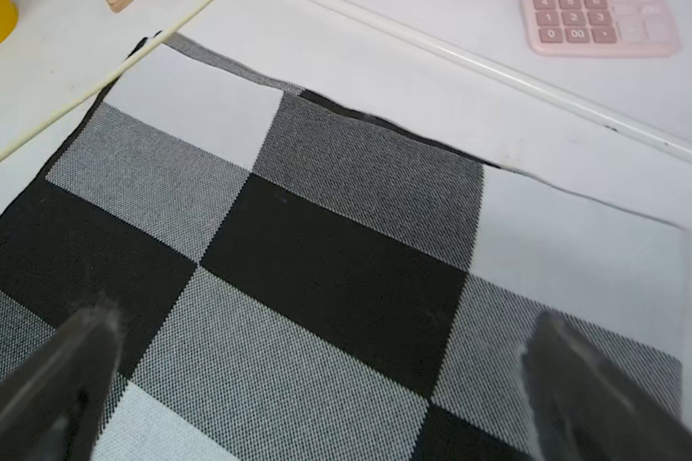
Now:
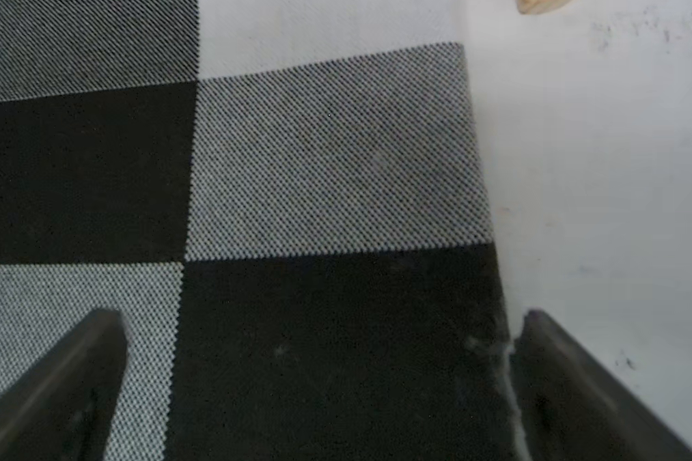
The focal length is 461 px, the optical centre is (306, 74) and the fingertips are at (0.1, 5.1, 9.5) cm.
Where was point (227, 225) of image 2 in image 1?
[468, 393]
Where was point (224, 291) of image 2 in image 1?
[452, 437]
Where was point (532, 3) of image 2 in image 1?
out of view
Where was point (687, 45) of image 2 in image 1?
out of view
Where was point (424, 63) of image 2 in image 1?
[650, 361]
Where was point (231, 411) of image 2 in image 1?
out of view
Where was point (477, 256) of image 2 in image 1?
out of view
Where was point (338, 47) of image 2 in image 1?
[582, 310]
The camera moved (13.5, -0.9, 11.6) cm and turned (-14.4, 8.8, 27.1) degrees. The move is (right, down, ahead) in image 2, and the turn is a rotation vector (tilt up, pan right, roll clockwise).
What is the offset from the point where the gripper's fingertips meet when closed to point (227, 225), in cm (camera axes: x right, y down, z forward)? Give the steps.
Same point in image 1: (468, 393)
Lens distortion: small
Without the rotation = (468, 393) rotated by (14.4, -8.8, -27.1) degrees = (464, 163)
Disparity in x = 464 - 227 = 237 px
Pixels from centre = 464 - 306 = 158 px
Depth = (focal length * move right - pixels from centre * move ahead) / disparity = (461 * 13.5 - 158 * 11.6) / 237 = (6223.5 - 1832.8) / 237 = 4390.7 / 237 = 18.5 cm
Right of the camera: about -3.2 cm
Down from the camera: about 5.7 cm
From the fingertips = (right, down, depth) - fingertips = (-3.2, 5.7, 18.5) - (0.1, 5.1, 9.5) = (-3.3, 0.6, 9.0) cm
Would the fingertips close on that exact spot? no
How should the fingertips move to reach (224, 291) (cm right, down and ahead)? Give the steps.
Same point in image 1: (452, 437)
Lens distortion: small
Without the rotation = (452, 437) rotated by (14.4, -8.8, -27.1) degrees = (465, 199)
Disparity in x = 465 - 224 = 241 px
Pixels from centre = 465 - 306 = 159 px
Depth = (focal length * move right - pixels from centre * move ahead) / disparity = (461 * 13.5 - 159 * 11.6) / 241 = (6223.5 - 1844.4) / 241 = 4379.1 / 241 = 18.2 cm
Right of the camera: about -3.3 cm
Down from the camera: about 8.0 cm
From the fingertips = (right, down, depth) - fingertips = (-3.3, 8.0, 18.2) - (0.1, 5.1, 9.5) = (-3.4, 2.9, 8.7) cm
Would the fingertips close on that exact spot? no
